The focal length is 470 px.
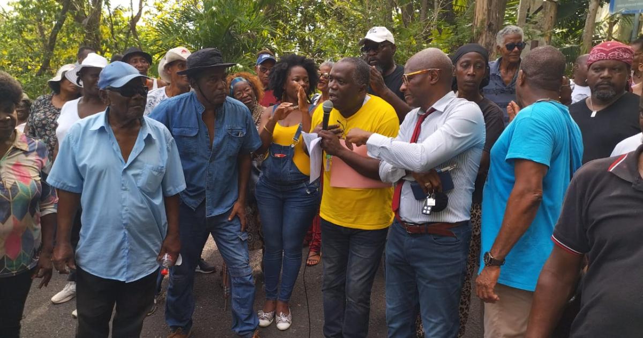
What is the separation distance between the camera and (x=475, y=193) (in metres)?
3.50

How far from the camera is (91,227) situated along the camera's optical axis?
2.86 m

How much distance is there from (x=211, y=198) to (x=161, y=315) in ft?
4.59

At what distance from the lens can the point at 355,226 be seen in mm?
3289

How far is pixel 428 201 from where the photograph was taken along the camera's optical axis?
266 centimetres

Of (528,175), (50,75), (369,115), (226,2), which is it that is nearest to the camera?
(528,175)

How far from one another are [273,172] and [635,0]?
918 centimetres

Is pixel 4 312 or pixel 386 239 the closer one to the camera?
pixel 4 312

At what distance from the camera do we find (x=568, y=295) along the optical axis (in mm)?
1853

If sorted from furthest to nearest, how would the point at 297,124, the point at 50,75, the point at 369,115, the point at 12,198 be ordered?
the point at 50,75 > the point at 297,124 > the point at 369,115 > the point at 12,198

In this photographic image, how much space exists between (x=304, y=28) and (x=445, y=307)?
33.5 ft

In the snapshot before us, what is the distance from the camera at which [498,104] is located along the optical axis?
465 cm

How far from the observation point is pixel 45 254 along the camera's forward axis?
3010 millimetres

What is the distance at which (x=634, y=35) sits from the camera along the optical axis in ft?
39.9

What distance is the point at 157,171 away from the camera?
2.96 m

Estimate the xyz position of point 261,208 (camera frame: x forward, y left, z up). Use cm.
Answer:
(410, 52, -35)

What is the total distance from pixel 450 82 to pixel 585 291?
59.0 inches

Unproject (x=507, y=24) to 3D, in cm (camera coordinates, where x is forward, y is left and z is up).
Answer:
(927, -363, 282)

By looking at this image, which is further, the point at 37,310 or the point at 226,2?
the point at 226,2

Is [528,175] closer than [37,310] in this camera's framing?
Yes

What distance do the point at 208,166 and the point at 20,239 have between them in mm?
1332

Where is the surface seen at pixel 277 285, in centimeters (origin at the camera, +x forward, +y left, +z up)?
(427, 39, -105)

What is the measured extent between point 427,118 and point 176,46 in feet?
20.9
